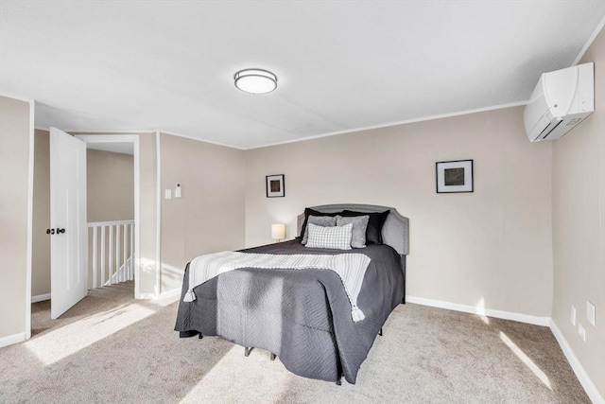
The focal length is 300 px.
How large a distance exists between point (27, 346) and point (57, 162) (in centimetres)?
182

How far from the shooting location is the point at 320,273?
6.88 ft

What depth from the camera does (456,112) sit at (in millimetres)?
3297

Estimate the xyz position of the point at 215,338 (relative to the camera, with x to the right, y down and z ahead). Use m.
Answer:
(-0.79, 1.22, 2.66)

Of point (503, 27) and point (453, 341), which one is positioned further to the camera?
point (453, 341)

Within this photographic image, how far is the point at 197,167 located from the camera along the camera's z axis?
4.39m

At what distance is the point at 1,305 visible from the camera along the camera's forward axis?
8.46 feet

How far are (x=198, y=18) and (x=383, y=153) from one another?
2.77 m

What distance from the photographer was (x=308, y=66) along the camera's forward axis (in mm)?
2164

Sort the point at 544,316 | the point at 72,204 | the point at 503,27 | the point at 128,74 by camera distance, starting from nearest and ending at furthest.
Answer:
the point at 503,27
the point at 128,74
the point at 544,316
the point at 72,204

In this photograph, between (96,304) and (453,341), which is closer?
(453,341)

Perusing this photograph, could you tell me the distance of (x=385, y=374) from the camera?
2092 millimetres

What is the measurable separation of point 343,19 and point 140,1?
103 cm

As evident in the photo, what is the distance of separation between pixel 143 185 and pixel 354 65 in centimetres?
311

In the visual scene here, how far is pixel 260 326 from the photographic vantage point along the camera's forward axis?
2193 mm

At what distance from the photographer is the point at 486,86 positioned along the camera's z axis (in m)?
2.59

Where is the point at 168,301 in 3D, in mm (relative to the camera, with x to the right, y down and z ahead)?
(-1695, 1258, 3748)

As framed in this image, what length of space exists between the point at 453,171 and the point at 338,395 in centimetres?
260

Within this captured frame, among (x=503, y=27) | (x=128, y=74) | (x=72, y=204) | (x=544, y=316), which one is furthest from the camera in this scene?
(x=72, y=204)

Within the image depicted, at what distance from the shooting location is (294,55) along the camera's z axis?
200 centimetres

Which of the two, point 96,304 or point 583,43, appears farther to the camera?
point 96,304

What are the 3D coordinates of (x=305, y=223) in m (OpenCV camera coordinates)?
(0.04, 0.30, 4.02)

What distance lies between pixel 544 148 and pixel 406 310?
2.15 m
